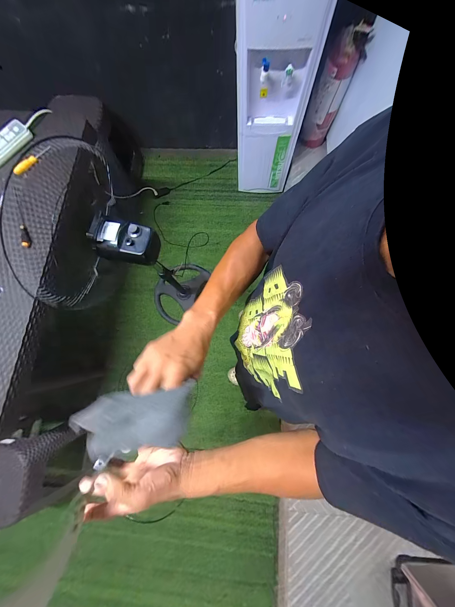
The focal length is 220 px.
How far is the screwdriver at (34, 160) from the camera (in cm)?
88.5
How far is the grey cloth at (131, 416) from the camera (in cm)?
26.7
